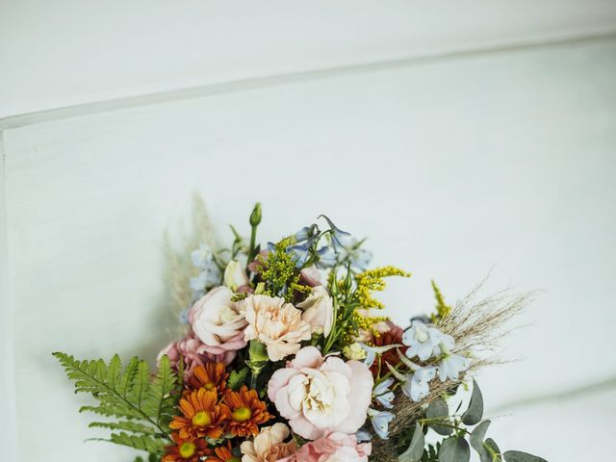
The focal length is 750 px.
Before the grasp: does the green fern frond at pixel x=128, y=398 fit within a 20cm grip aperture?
yes
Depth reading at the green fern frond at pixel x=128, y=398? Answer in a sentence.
From the lens, the green fern frond at pixel x=128, y=398 is about 55.1cm away.
